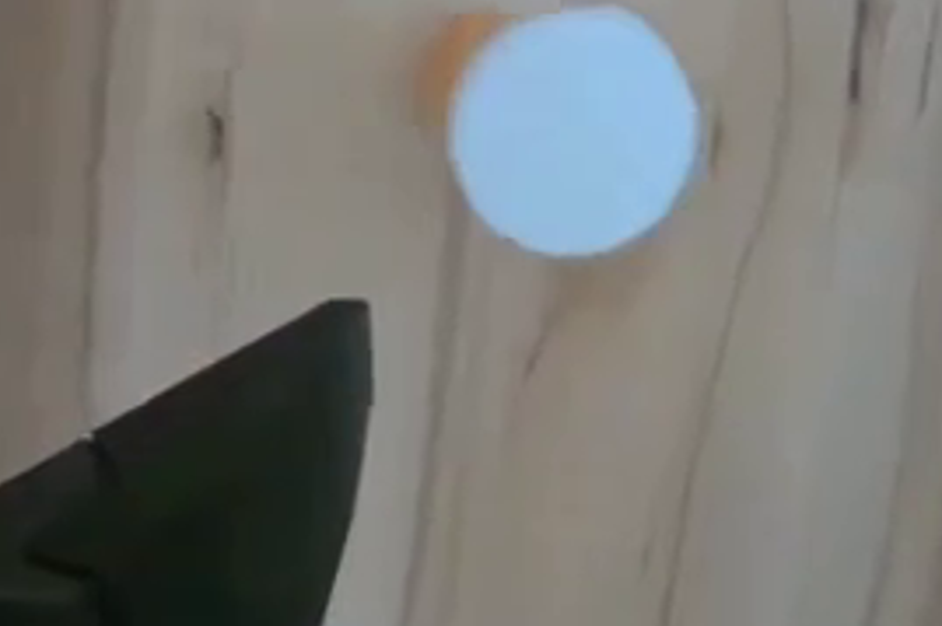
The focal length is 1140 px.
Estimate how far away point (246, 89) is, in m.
0.248
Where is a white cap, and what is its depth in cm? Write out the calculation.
Location: (572, 106)
Opposite edges: (455, 173), (691, 94)
Size in pixels = √((691 - 455)² + (173 - 94)²) = 249 px
Actual size ≈ 4.5 cm
Depth = focal length · actual size / size in pixels = 1140 · 4.5 / 249 = 20.6 cm
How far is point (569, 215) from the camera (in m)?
0.203
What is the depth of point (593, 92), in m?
0.200
